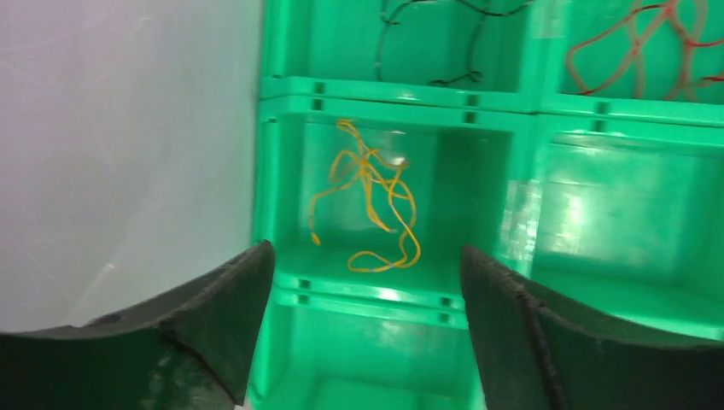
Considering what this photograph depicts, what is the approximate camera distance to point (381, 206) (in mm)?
301

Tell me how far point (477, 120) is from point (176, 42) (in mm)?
161

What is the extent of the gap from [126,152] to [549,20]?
0.218 m

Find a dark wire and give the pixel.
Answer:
(473, 42)

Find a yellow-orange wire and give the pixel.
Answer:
(367,183)

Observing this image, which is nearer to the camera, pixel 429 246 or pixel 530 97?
pixel 530 97

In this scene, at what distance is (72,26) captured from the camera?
0.123 m

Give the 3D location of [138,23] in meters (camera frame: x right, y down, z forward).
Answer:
(-0.095, -0.077, 0.151)

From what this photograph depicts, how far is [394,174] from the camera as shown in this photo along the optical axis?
0.296 metres

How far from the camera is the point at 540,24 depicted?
0.199m

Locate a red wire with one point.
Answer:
(633, 51)

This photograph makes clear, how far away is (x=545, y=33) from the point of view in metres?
0.199

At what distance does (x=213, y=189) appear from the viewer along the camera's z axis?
0.223m

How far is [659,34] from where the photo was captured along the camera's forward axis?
0.851 ft

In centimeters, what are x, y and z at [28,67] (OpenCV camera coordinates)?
(-10.3, -4.3, 11.1)

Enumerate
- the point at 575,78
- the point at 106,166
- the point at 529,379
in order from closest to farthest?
the point at 529,379, the point at 106,166, the point at 575,78

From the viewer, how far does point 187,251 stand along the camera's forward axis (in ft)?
0.664

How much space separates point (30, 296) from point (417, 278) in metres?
0.194

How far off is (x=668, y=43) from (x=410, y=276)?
0.247 meters

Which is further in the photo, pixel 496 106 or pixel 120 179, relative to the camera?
pixel 496 106
